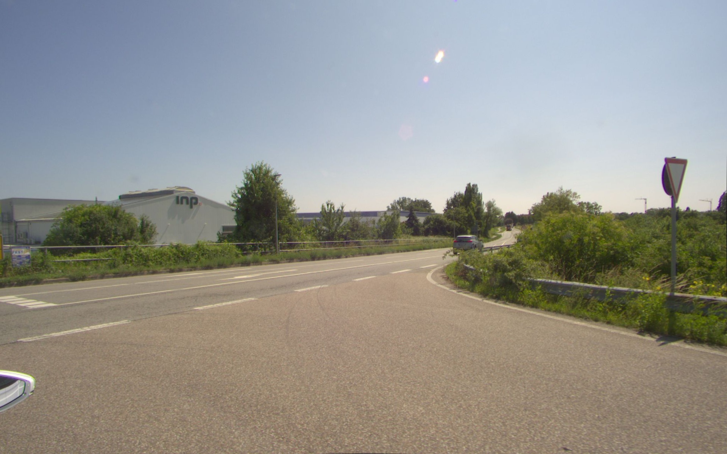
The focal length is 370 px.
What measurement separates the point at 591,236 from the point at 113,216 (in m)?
31.9

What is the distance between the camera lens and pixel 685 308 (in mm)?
5418

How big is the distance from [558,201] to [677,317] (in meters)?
55.5

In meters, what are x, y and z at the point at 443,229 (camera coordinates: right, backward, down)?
(16.36, -75.84, -0.92)

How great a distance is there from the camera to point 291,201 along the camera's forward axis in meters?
30.4

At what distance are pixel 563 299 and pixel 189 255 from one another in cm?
1972

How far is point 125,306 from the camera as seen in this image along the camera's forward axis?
26.8 feet

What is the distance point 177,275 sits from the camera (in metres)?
16.0

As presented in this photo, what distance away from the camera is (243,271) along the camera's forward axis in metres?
17.2

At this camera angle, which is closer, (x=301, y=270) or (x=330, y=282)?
(x=330, y=282)

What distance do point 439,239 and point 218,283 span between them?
52933 millimetres

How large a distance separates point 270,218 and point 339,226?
9419 mm

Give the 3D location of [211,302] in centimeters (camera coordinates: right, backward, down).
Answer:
(-355, -865, 154)

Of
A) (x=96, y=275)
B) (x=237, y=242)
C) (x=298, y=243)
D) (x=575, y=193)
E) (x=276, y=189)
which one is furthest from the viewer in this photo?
(x=575, y=193)

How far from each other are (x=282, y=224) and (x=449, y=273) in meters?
18.8

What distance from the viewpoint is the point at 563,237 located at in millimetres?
13358

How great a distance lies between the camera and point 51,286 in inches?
491

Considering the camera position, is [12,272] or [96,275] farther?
[96,275]

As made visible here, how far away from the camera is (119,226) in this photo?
28106mm

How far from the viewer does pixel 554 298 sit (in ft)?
25.6

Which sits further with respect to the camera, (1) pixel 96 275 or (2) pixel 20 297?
(1) pixel 96 275

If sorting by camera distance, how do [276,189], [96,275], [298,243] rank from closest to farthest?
[96,275]
[276,189]
[298,243]

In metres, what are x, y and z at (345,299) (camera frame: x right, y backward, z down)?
(-0.44, -8.86, 1.51)
